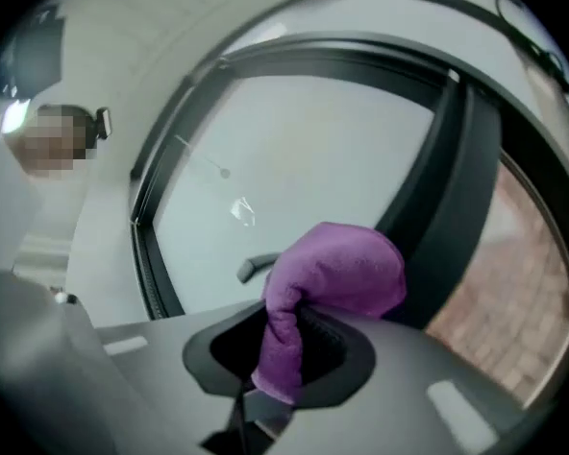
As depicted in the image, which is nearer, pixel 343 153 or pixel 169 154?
pixel 343 153

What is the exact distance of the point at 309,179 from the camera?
271 millimetres

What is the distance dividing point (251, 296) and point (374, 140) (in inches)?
15.52

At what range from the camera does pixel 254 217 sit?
311 mm

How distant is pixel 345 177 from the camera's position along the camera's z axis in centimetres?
24.3

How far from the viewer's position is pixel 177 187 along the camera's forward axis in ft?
1.629

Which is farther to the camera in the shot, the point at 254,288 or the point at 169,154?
the point at 169,154

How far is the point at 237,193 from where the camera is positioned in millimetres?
346

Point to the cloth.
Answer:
(337, 265)

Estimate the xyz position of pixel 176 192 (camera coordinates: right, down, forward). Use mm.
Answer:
(-433, -141, 494)

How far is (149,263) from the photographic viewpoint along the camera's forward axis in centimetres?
41.8

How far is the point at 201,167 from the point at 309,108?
1.267 ft

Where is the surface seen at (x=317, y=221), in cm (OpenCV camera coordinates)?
(5.8, -1.1, 25.0)

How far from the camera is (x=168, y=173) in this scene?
0.522m

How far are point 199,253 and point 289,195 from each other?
0.994 ft

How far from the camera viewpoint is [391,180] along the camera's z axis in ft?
0.681

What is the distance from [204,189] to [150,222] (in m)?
0.457
